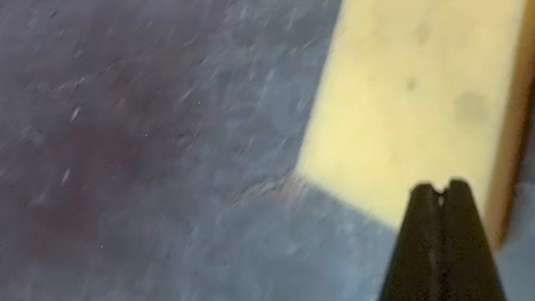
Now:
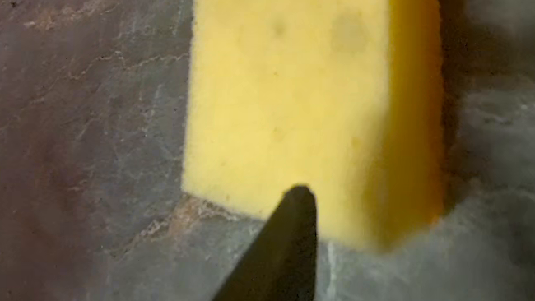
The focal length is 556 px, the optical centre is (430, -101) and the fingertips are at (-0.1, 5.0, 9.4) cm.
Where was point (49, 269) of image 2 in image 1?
[151, 205]
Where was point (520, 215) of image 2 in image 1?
out of view
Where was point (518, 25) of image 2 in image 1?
out of view
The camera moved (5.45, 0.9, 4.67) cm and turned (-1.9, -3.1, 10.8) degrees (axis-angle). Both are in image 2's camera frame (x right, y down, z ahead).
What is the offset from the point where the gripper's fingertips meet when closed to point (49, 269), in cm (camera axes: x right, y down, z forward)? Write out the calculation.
Same point in image 1: (151, 205)
Lens distortion: small
With the camera's turn undone = (151, 205) rotated by (1.9, 3.1, -10.8) degrees = (250, 217)
Parallax in x = 250 - 49 = 201 px
Pixels from centre = 250 - 430 = -180 px
Depth = (focal length · move right - pixels from centre · move ahead) / parallax = (556 · 5.45 - (-180) · 4.67) / 201 = (3030.2 - (-840.6)) / 201 = 3870.8 / 201 = 19.3 cm
Right of the camera ≈ -13.3 cm
Down from the camera ≈ 12.1 cm
From the fingertips = (right, down, depth) - fingertips = (-13.3, 12.1, 19.3) - (-0.1, 5.0, 9.4) = (-13.2, 7.1, 9.9) cm
Between the fingers? no
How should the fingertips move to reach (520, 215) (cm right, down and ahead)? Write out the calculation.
Same point in image 1: out of view, so can't triangulate
Depth by eye ≈ 10.8 cm
Right of the camera ≈ 1.7 cm
Down from the camera ≈ 5.8 cm
From the fingertips = (right, down, depth) - fingertips = (1.7, 5.8, 10.8) - (-0.1, 5.0, 9.4) = (1.8, 0.8, 1.4) cm
Between the fingers? maybe
